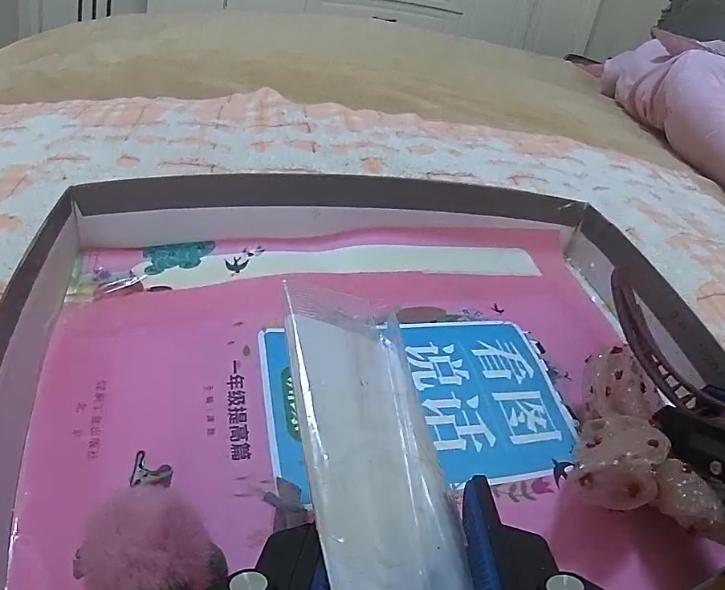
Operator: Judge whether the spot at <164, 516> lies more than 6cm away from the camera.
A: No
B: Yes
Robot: B: Yes
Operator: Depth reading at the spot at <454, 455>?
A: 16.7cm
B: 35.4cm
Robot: A: 16.7cm
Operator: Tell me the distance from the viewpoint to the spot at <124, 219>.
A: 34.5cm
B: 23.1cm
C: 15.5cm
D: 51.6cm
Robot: B: 23.1cm
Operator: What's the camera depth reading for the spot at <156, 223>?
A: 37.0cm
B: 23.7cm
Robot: B: 23.7cm
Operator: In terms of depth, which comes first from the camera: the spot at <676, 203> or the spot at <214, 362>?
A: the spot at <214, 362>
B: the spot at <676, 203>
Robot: A: the spot at <214, 362>
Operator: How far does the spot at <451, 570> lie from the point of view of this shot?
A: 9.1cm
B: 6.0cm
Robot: A: 9.1cm
